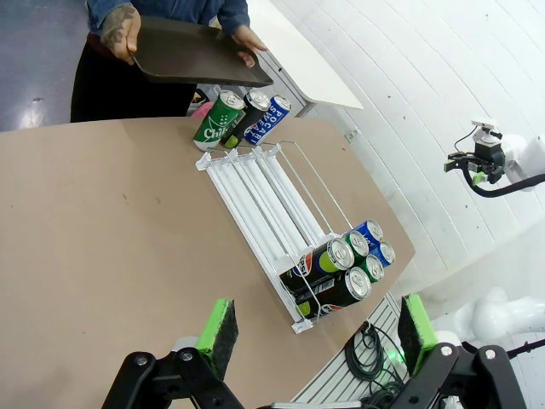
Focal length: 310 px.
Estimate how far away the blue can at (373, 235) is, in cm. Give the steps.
True size ≈ 5.0 cm
Opposite edges: (363, 223), (379, 242)
Size in pixels = √((379 − 363)² + (242 − 223)²) = 25 px
Depth = focal length × true size / size in pixels = 310 × 5.0 / 25 = 62.0 cm
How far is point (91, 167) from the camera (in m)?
0.443
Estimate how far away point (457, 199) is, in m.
1.698
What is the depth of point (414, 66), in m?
1.703
